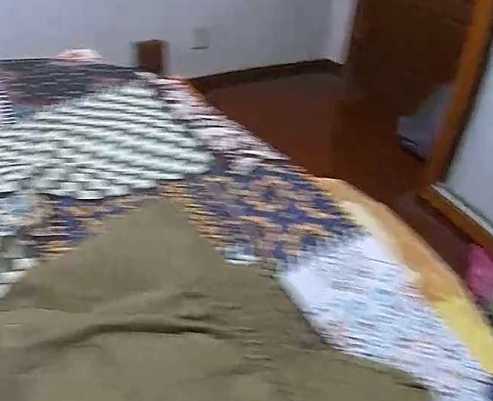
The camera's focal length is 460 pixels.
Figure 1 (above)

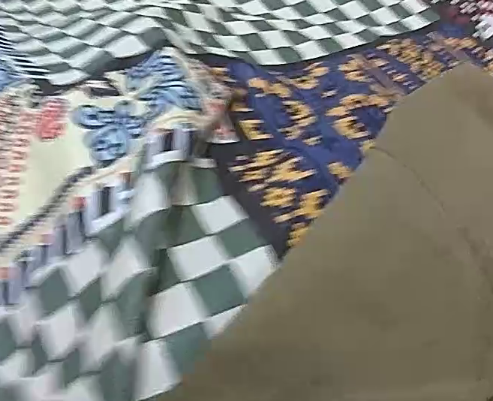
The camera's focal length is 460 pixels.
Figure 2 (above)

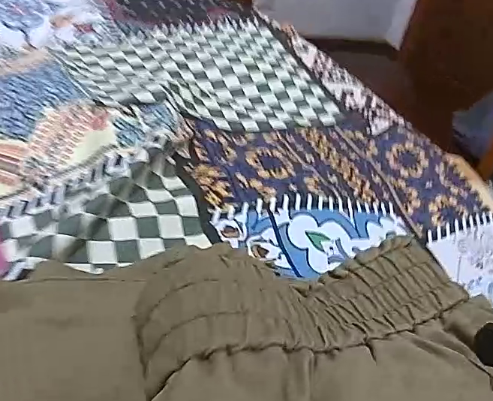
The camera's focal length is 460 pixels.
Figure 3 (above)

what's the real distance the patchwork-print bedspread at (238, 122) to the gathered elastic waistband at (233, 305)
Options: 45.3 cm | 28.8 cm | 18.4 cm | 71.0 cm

28.8 cm

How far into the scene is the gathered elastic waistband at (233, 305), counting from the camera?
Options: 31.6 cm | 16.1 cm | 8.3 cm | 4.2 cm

16.1 cm

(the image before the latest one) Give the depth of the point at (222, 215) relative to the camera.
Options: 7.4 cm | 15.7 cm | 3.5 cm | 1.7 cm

15.7 cm

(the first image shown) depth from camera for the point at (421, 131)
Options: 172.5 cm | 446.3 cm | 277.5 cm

172.5 cm

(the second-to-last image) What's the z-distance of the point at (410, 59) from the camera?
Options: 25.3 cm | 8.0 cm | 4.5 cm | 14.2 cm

25.3 cm

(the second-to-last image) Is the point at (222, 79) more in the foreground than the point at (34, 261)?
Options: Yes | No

No

